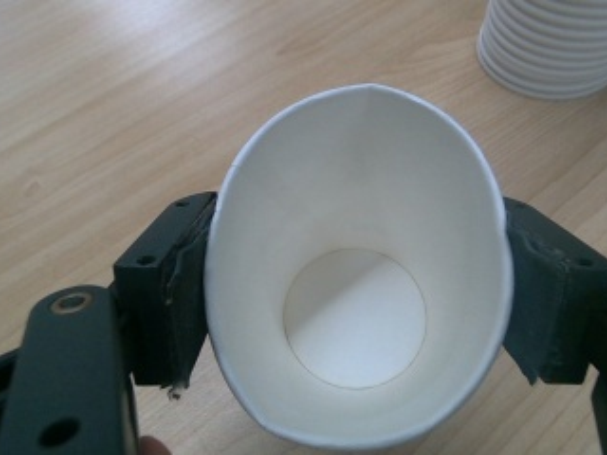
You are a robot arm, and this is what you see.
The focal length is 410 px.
depth from camera for point x=549, y=433
Report lengths in cm. Answer: 13.9cm
What's the distance to the cup at pixel x=359, y=285 from the camera position, in cm? Answer: 14.4cm
Distance, point x=213, y=370 to point x=351, y=260, in cm? Answer: 7.2cm
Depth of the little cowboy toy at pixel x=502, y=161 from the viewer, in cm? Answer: not in the image
